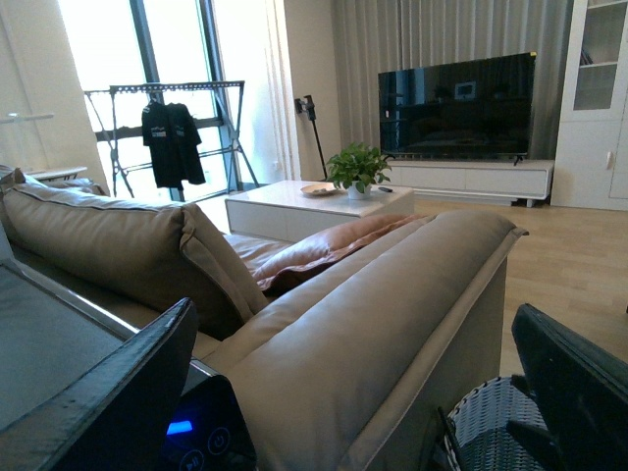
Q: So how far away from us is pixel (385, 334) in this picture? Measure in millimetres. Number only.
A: 588
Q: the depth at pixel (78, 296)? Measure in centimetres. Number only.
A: 44.8
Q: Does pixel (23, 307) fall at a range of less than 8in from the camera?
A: no
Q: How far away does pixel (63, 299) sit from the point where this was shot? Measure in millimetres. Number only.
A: 446
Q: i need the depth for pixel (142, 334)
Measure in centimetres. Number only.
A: 8.2
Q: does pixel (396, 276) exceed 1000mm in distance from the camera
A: no
